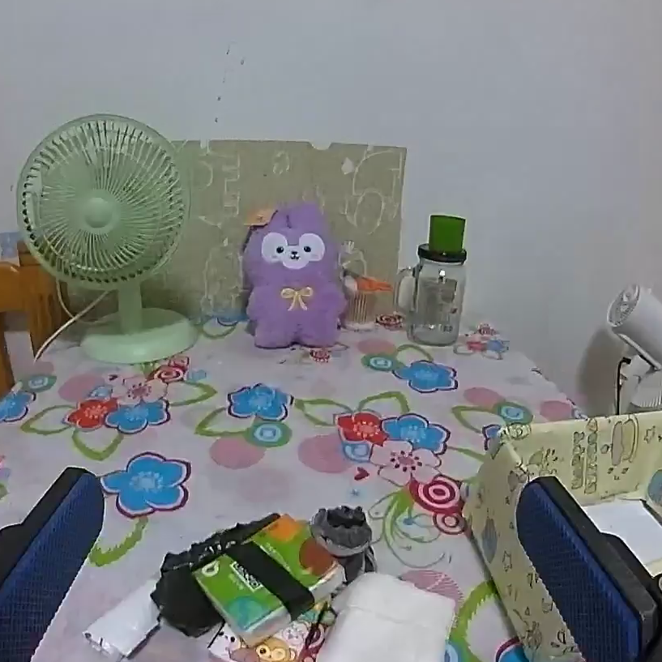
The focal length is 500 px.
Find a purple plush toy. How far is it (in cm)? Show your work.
Pixel: (293, 279)
Opposite edges: (245, 280), (340, 273)
Span in pixels = √((340 − 245)² + (280 − 273)²) = 95 px
True span ≈ 13.9 cm
Depth = focal length × true span / span in pixels = 500 × 13.9 / 95 = 73.2 cm
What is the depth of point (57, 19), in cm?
61.7
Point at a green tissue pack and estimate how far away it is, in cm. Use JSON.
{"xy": [257, 591], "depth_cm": 25.4}
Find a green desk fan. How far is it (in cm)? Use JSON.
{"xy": [104, 233], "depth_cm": 53.7}
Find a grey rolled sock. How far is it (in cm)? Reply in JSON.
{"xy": [343, 534], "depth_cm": 30.3}
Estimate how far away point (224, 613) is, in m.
0.245
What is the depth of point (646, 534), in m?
0.330
